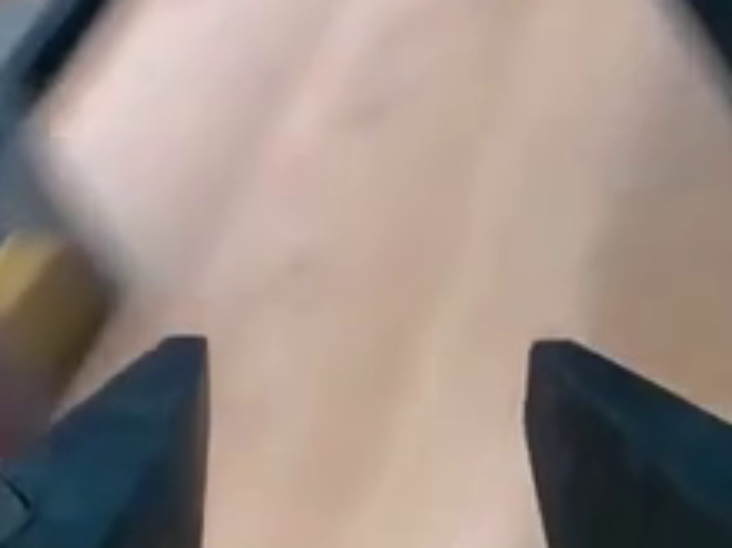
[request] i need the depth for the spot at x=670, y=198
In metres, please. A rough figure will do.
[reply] 0.33 m.
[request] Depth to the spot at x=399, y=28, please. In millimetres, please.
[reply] 443 mm.
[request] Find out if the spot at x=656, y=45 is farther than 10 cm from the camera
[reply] Yes.
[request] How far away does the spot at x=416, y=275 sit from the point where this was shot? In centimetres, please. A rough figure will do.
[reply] 35 cm.
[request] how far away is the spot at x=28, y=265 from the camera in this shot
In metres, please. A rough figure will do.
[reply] 0.37 m.
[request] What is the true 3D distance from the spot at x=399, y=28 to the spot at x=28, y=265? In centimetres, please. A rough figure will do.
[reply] 18 cm.
